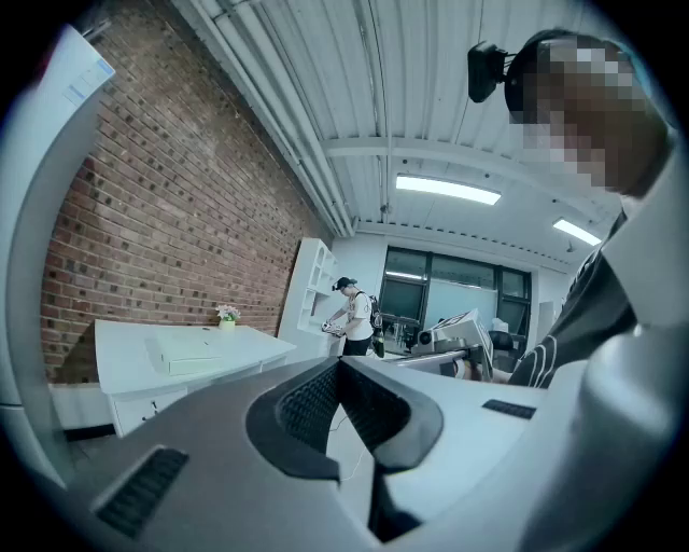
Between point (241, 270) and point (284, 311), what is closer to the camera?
point (241, 270)

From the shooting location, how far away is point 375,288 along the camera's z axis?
304.5cm

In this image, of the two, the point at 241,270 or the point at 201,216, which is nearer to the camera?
the point at 201,216

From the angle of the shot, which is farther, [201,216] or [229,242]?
[229,242]

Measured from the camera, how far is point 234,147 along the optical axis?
95.3 cm

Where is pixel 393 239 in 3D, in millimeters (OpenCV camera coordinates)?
(1085, -732, 3167)

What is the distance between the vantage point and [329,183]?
5.964 feet

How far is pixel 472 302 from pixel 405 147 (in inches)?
127.84

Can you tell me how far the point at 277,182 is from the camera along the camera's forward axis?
5.059 feet

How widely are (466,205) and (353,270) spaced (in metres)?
2.275

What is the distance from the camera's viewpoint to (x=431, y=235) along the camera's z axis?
2943 mm

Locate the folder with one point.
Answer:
[185, 352]

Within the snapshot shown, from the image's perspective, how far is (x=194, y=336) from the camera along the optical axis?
765 mm

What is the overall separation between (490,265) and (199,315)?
4904 millimetres

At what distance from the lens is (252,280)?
1.499 metres

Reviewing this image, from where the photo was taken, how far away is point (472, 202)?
6.345 feet

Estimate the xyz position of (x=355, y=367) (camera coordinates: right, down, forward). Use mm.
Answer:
(10, 55, 90)

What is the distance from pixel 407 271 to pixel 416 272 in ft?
0.609
